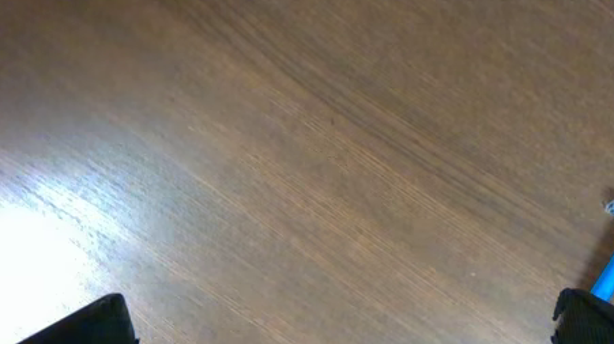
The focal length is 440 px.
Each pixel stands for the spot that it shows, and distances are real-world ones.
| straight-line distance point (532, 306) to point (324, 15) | 11 in. |
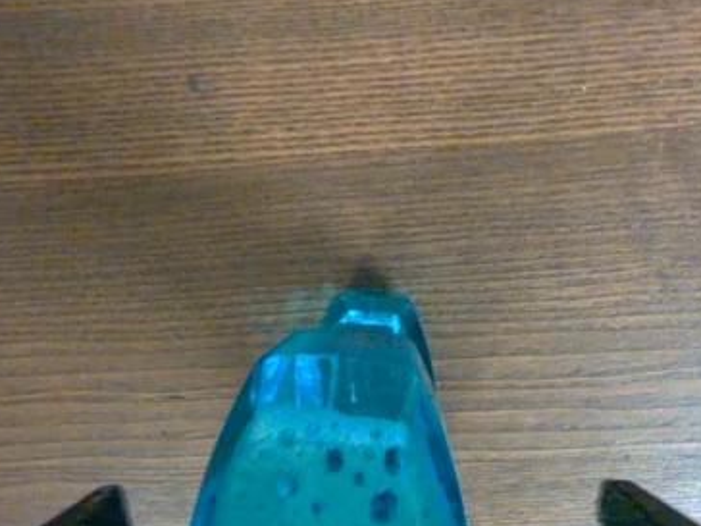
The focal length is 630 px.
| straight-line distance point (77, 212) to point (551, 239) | 6 in. |
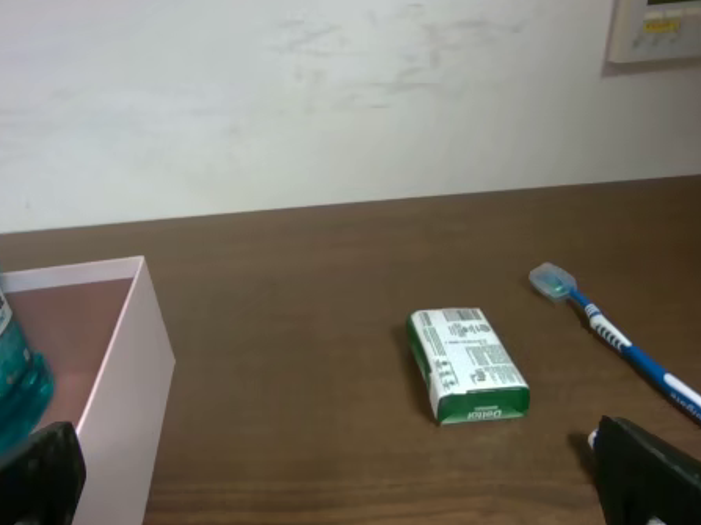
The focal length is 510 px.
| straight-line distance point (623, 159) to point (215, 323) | 21 in. |
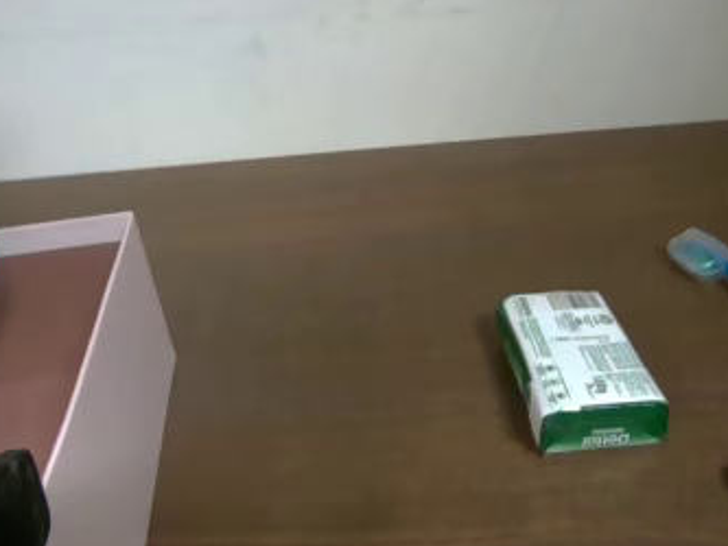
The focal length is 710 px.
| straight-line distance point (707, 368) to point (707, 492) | 3 in. |
